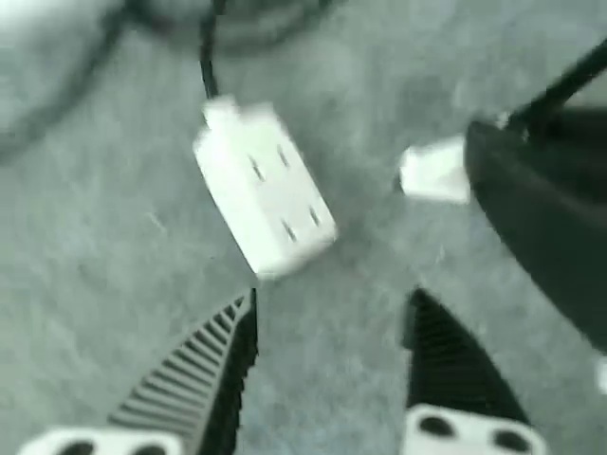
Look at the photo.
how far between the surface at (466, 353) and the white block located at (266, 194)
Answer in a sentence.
The vector from the surface at (466, 353) to the white block located at (266, 194) has a length of 7.7cm.
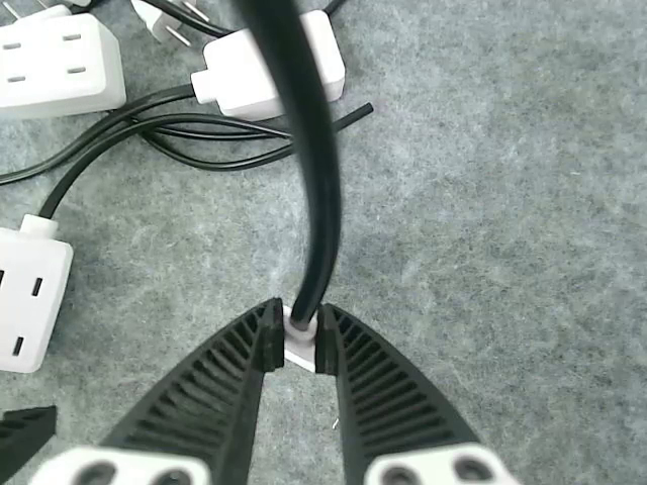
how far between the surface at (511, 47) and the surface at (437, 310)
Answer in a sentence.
The vector from the surface at (511, 47) to the surface at (437, 310) has a length of 11.2cm.
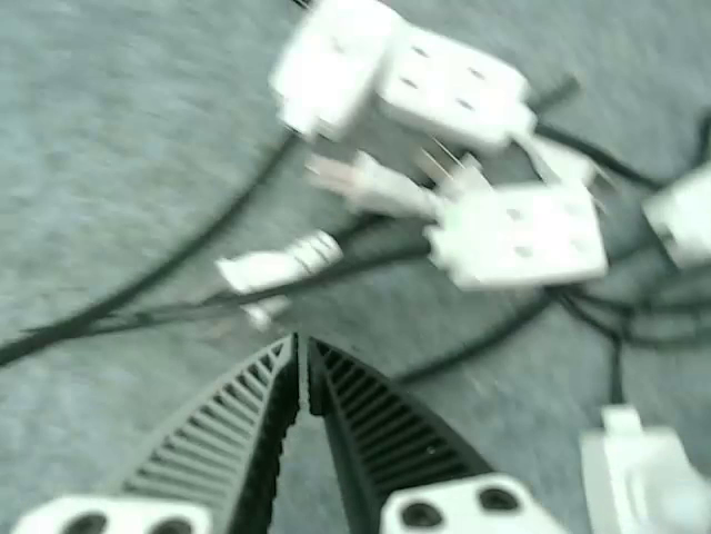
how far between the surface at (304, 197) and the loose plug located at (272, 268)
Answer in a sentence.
The vector from the surface at (304, 197) to the loose plug located at (272, 268) has a length of 3.6cm.
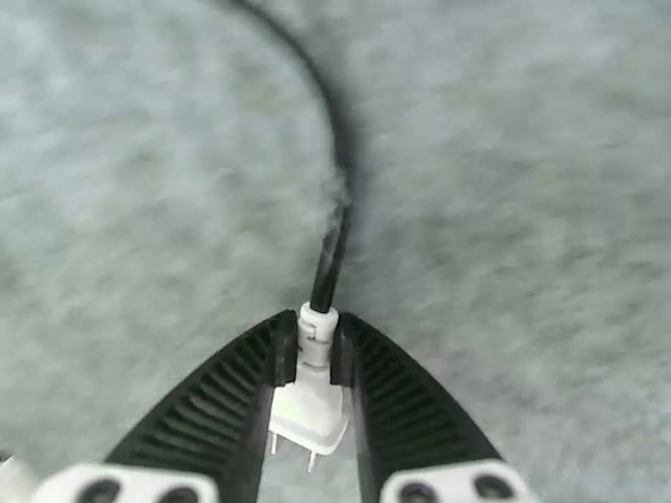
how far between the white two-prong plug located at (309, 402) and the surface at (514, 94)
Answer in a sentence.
The vector from the white two-prong plug located at (309, 402) to the surface at (514, 94) has a length of 9.1cm.
